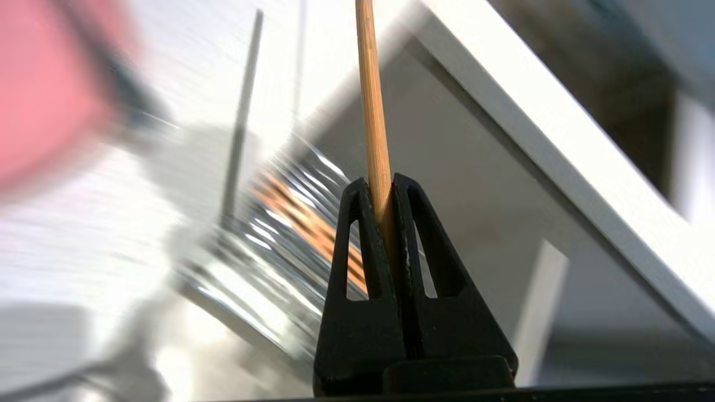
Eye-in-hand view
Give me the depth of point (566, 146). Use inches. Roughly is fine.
17 inches
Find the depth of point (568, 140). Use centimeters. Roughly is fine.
43 centimeters
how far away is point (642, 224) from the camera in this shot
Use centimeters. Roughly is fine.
45 centimeters
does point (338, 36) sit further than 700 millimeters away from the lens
no
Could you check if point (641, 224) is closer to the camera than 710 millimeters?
yes
